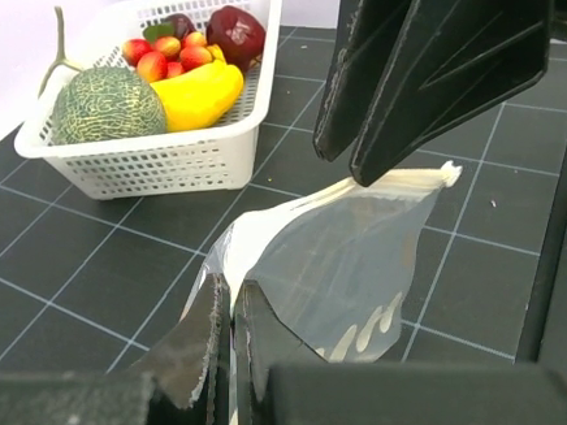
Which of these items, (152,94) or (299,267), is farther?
(152,94)

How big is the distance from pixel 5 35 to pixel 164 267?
1.549ft

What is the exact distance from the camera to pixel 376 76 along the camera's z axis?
0.639ft

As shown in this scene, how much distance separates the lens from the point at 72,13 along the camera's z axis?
79.8 centimetres

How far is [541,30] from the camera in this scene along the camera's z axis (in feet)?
0.571

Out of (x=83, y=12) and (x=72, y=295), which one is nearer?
(x=72, y=295)

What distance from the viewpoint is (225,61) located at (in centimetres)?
65.8

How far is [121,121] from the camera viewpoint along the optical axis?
1.604 ft

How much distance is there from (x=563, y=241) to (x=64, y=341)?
1.445 feet

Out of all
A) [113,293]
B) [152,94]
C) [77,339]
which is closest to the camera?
[77,339]

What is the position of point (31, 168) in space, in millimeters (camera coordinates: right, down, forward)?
(-328, -58, 641)

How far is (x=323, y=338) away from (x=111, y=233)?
0.374 metres

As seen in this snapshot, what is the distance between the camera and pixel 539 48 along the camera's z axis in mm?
180

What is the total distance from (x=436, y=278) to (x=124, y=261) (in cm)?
29.3

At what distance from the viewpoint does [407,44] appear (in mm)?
168

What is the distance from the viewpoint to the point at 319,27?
789mm

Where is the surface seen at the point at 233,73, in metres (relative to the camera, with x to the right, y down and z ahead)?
(-0.060, -0.164, 0.606)

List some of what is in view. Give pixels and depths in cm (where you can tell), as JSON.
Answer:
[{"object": "zipper", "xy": [406, 180], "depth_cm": 20.1}, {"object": "film", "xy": [347, 261]}]
